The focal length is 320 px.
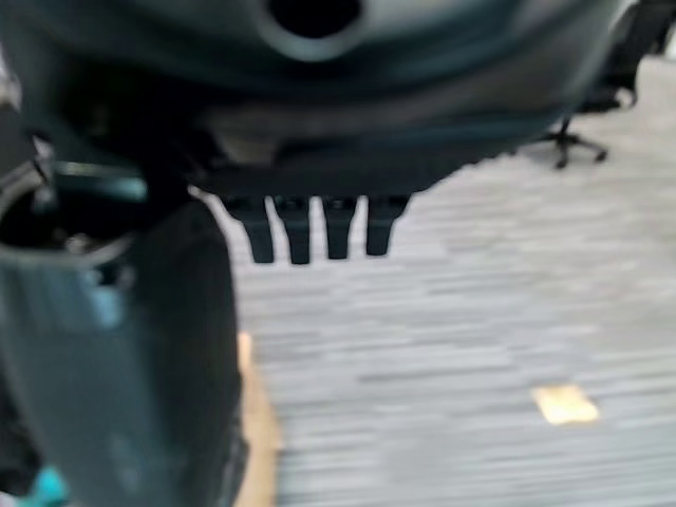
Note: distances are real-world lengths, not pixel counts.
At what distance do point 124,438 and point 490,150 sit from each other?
0.327ft

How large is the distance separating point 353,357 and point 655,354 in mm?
954

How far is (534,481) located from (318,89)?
3.346 ft

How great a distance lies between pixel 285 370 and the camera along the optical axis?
1.057 metres

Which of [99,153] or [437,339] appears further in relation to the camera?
[437,339]

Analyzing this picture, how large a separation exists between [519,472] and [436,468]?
19.7 centimetres

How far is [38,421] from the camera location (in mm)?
69

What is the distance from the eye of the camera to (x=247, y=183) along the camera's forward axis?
7.1 cm

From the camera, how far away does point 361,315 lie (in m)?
1.219

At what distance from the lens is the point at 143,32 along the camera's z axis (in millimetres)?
46

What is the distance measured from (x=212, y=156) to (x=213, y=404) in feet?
0.199

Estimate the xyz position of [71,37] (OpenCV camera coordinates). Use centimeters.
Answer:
(-3.9, -3.3, 4.6)

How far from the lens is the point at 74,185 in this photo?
0.203 ft

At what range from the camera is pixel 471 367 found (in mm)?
1018

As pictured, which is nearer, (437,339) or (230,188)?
(230,188)

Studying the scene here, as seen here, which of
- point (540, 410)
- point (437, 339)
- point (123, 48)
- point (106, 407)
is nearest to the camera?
point (123, 48)

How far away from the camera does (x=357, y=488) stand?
0.787 metres

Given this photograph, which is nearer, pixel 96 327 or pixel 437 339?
pixel 96 327

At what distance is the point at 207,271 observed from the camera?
0.250 feet

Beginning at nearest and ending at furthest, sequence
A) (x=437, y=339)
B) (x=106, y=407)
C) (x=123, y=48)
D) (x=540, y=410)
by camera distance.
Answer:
(x=123, y=48), (x=106, y=407), (x=540, y=410), (x=437, y=339)

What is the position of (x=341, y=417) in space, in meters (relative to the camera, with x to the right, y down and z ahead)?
(0.013, 0.443, 0.924)

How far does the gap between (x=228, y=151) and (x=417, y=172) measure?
0.135ft

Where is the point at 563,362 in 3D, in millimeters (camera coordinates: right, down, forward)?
(709, 307, 1001)
